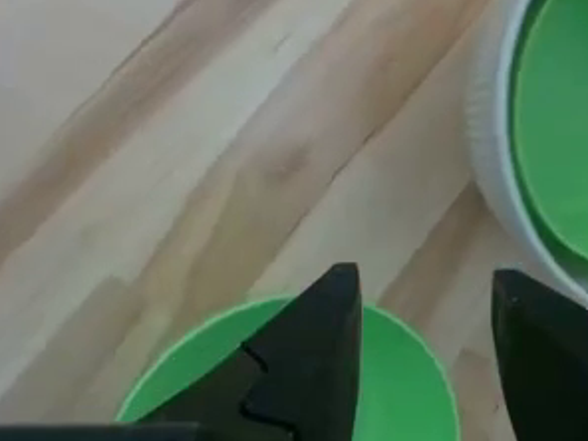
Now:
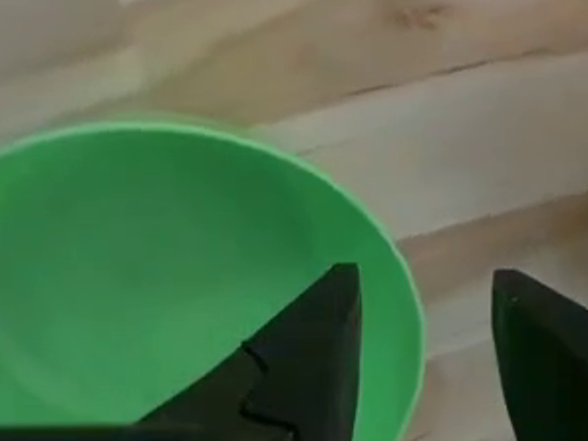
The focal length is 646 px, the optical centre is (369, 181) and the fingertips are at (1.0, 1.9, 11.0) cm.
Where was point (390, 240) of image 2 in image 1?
[372, 306]
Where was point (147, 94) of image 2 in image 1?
[177, 321]
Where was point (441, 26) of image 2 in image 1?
[308, 160]
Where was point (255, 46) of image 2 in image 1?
[216, 250]
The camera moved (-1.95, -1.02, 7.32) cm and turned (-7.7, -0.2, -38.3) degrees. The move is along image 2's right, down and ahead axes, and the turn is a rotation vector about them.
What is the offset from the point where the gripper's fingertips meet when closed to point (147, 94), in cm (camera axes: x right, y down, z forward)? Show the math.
Same point in image 1: (177, 321)
Lens distortion: small
Without the rotation = (177, 321) rotated by (7.7, 0.2, 38.3) degrees = (163, 92)
Disparity in x = 163 - 147 = 16 px
Pixels from centre = 163 - 369 = -206 px
Depth = (focal length * move right - pixels from centre * move ahead) / disparity = (646 * (-1.95) - (-206) * 7.32) / 16 = (-1259.7 - (-1507.92)) / 16 = 248.22 / 16 = 15.5 cm
Right of the camera = (x - centre x) * depth / focal length = (147 - 369) * 15.5 / 646 = -5.3 cm
Down from the camera = (y - centre y) * depth / focal length = (94 - 181) * 15.5 / 646 = -2.1 cm
Offset = (right, down, depth) - fingertips = (-5.3, -2.1, 15.5) - (1.0, 1.9, 11.0) = (-6.3, -4.0, 4.5) cm
Between the fingers? no
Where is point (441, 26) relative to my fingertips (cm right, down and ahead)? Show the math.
Same point in image 1: (308, 160)
Lens distortion: small
Without the rotation = (308, 160) rotated by (7.7, 0.2, 38.3) degrees = (364, 45)
Disparity in x = 364 - 441 = -77 px
Pixels from centre = 364 - 369 = -5 px
Depth = (focal length * move right - pixels from centre * move ahead) / disparity = (646 * (-1.95) - (-5) * 7.32) / (-77) = (-1259.7 - (-36.6)) / (-77) = -1223.1 / (-77) = 15.9 cm
Right of the camera = (x - centre x) * depth / focal length = (441 - 369) * 15.9 / 646 = 1.8 cm
Down from the camera = (y - centre y) * depth / focal length = (26 - 181) * 15.9 / 646 = -3.8 cm
Offset = (right, down, depth) - fingertips = (1.8, -3.8, 15.9) - (1.0, 1.9, 11.0) = (0.8, -5.7, 4.9) cm
Between the fingers? no
